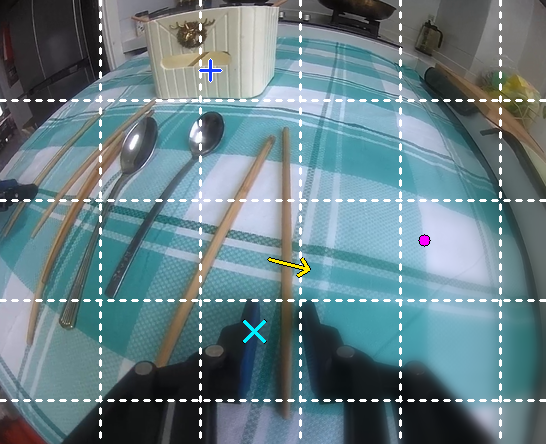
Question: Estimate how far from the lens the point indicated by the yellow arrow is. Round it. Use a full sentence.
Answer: The estimated depth of the point indicated by the yellow arrow from the camera is 14 cm.

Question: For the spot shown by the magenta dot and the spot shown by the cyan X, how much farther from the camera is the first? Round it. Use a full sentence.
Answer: The distance from the camera to the spot shown by the magenta dot minus the distance to the spot shown by the cyan X comes out to 6 cm.

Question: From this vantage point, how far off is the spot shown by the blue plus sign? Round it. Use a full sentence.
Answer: The spot shown by the blue plus sign appears at a camera distance of 24 cm.

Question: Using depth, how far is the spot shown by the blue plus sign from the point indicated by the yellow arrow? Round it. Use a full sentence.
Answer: The real-world distance between the spot shown by the blue plus sign and the point indicated by the yellow arrow is approximately 26 cm.

